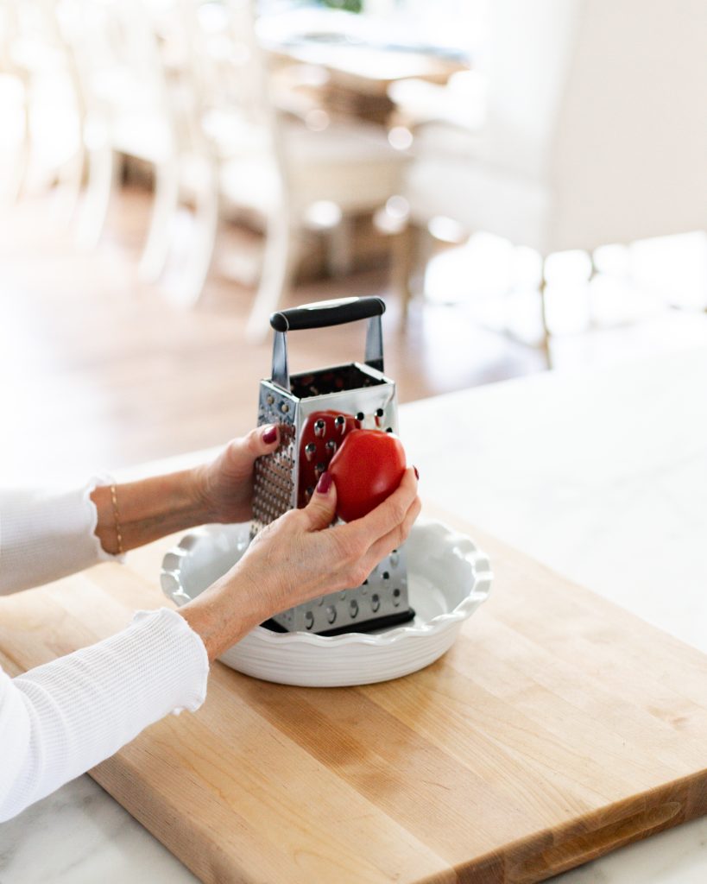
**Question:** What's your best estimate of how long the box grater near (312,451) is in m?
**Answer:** Around 0.25 meters.

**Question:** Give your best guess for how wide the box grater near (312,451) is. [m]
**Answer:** Around 0.11 meters.

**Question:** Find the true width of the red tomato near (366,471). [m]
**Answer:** Around 0.07 meters.

